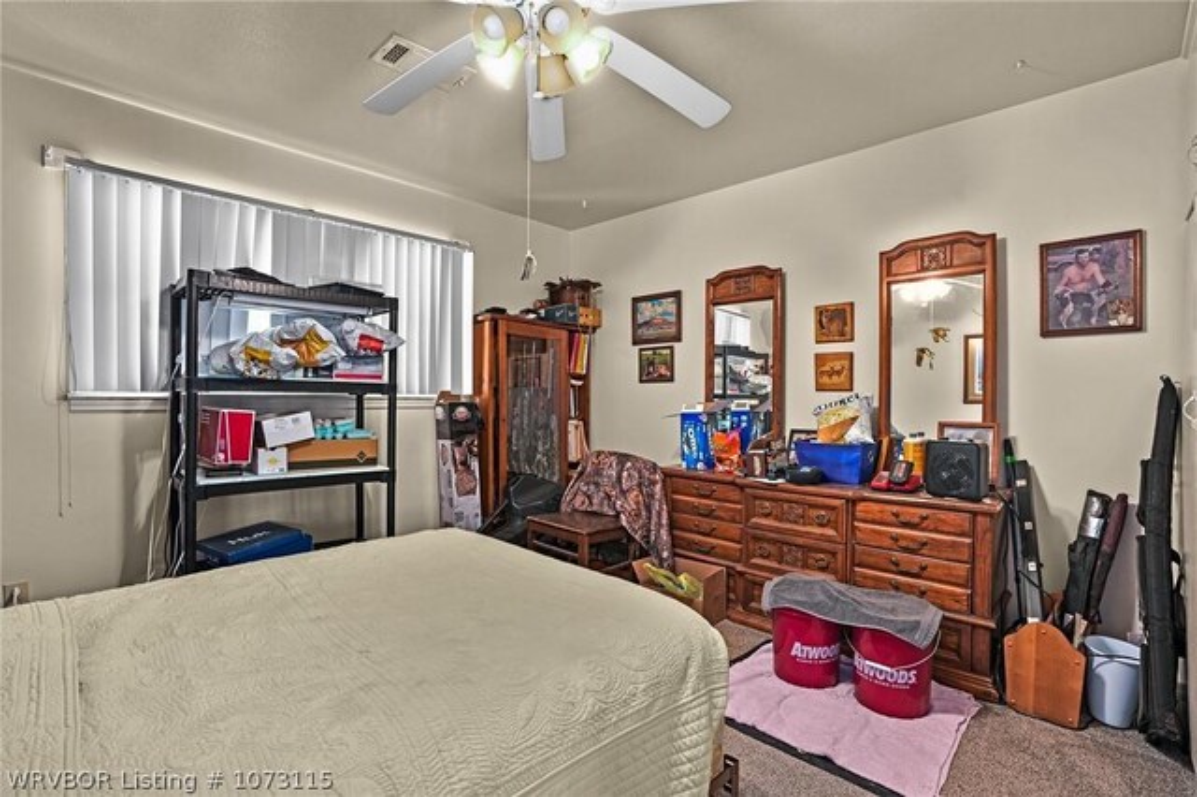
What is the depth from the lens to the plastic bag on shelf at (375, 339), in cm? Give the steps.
Edges: (337, 331), (404, 344)
Real size across the line of sight ≈ 34.4 cm
Size in pixels = √((404 − 337)² + (344 − 331)²) = 68 px
Focal length ≈ 600 px
Distance = focal length × real size ÷ size in pixels = 600 × 34.4 ÷ 68 = 303.5 cm
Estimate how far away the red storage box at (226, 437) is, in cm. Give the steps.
Edges: (226, 408), (226, 468)
Real size across the line of sight ≈ 26.5 cm
Size in pixels = 468 − 408 = 60 px
Distance = focal length × real size ÷ size in pixels = 600 × 26.5 ÷ 60 = 265.0 cm
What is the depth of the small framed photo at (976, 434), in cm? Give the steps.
Edges: (936, 434), (1001, 434)
Real size across the line of sight ≈ 29.8 cm
Size in pixels = 1001 − 936 = 65 px
Distance = focal length × real size ÷ size in pixels = 600 × 29.8 ÷ 65 = 275.1 cm
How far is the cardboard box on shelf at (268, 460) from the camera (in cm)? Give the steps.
Edges: (252, 460), (288, 460)
Real size across the line of sight ≈ 16.3 cm
Size in pixels = 288 − 252 = 36 px
Distance = focal length × real size ÷ size in pixels = 600 × 16.3 ÷ 36 = 271.7 cm
